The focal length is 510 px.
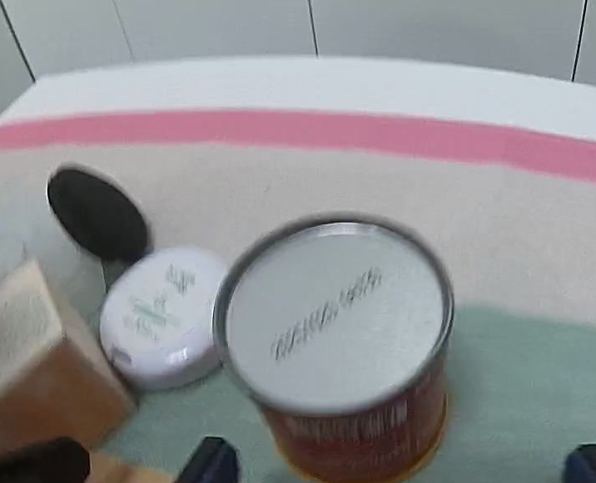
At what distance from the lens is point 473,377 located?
0.16 m

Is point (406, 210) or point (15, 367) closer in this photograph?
point (15, 367)

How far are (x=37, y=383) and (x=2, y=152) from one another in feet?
0.91

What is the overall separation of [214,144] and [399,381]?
203mm

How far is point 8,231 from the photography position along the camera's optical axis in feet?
0.88

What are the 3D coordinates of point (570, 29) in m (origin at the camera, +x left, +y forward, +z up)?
(-0.416, 0.696, 0.361)

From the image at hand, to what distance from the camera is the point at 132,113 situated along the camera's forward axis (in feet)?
1.06

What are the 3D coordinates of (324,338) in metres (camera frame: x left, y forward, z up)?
(-0.006, 0.115, -0.022)

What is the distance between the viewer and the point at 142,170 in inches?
10.79

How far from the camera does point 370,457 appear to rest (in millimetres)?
120

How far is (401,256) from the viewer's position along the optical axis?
4.95 inches

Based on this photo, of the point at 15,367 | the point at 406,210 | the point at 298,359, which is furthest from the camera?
the point at 406,210

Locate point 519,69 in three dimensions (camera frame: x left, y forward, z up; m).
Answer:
(-0.365, 0.793, 0.309)

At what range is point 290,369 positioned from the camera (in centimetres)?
11.1

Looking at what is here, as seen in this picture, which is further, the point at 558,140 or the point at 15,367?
the point at 558,140

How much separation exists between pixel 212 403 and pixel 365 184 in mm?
117

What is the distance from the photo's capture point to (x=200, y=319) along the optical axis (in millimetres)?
176

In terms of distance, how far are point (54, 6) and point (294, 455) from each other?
131.5cm

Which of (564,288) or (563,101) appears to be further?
(563,101)

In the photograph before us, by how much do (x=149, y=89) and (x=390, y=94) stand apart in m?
0.17

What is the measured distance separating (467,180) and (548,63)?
27.35 inches

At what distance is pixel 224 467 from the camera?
0.10 m

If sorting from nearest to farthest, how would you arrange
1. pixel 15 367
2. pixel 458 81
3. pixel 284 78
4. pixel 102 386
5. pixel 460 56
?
1. pixel 15 367
2. pixel 102 386
3. pixel 458 81
4. pixel 284 78
5. pixel 460 56
